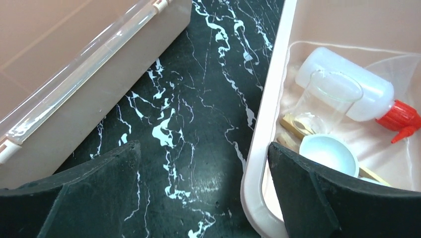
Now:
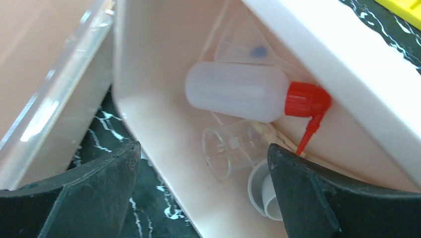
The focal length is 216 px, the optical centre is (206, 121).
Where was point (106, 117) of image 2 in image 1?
[133, 96]
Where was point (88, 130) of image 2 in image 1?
[116, 104]
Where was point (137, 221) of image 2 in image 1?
[138, 192]
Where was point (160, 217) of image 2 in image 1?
[159, 193]
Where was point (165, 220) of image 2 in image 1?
[163, 197]
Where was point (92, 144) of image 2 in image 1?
[116, 117]
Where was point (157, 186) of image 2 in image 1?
[164, 165]
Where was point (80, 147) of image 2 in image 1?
[105, 117]
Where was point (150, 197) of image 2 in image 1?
[155, 173]
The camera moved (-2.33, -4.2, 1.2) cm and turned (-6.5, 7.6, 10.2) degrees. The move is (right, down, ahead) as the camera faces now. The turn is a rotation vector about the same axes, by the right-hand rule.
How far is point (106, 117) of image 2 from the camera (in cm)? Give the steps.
Same point in image 1: (133, 96)
Lens distortion: small
With the camera's turn undone = (133, 96) rotated by (6.5, -7.6, -10.2) degrees = (92, 86)
Shift in y = 86 - 117 = -31 px
Pixels from centre = 86 - 121 = -35 px
Depth = (focal length * move down - pixels from centre * move ahead) / shift = (216 * (-4.2) - (-35) * 1.2) / (-31) = (-907.2 - (-42)) / (-31) = -865.2 / (-31) = 27.9 cm
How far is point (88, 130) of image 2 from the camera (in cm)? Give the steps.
Same point in image 1: (116, 104)
Lens distortion: small
With the camera's turn undone = (116, 104) rotated by (6.5, -7.6, -10.2) degrees = (75, 97)
Shift in y = 97 - 130 = -33 px
Pixels from centre = 97 - 121 = -24 px
Depth = (focal length * move down - pixels from centre * move ahead) / shift = (216 * (-4.2) - (-24) * 1.2) / (-33) = (-907.2 - (-28.8)) / (-33) = -878.4 / (-33) = 26.6 cm
